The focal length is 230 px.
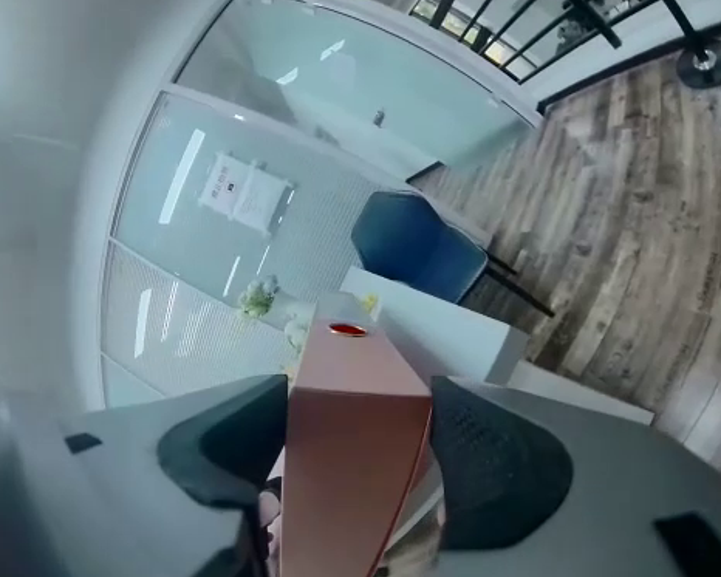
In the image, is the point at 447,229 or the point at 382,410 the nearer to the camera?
the point at 382,410

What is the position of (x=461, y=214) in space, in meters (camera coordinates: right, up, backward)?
(0.862, 0.616, -1.822)

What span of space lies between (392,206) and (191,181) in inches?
47.70

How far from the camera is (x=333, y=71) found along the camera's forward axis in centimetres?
140.3

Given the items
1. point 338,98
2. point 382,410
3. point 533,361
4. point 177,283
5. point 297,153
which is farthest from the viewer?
point 338,98

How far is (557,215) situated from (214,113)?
6.467 ft

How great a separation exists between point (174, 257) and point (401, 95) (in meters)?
2.024

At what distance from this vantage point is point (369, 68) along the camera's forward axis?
1.284 m

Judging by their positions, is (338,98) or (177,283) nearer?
(177,283)

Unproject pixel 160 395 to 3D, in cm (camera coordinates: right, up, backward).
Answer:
(-170.0, -96.3, -156.3)

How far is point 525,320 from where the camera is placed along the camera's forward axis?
925mm

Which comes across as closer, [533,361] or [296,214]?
[533,361]

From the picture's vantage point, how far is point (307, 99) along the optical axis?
182.8 cm

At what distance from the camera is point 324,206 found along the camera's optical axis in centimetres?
125.9

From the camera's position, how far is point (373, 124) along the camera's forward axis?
1.891 meters

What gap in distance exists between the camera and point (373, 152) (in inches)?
111.36

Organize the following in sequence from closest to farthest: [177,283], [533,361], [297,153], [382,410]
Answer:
[382,410]
[533,361]
[297,153]
[177,283]

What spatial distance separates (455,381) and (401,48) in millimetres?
1863

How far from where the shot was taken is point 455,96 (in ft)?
4.155

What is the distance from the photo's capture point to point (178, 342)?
1.430 m

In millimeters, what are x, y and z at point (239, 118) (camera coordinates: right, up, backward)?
(-713, 979, -1056)

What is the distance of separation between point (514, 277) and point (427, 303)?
106.9 centimetres

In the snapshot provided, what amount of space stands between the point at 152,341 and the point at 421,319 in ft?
6.690
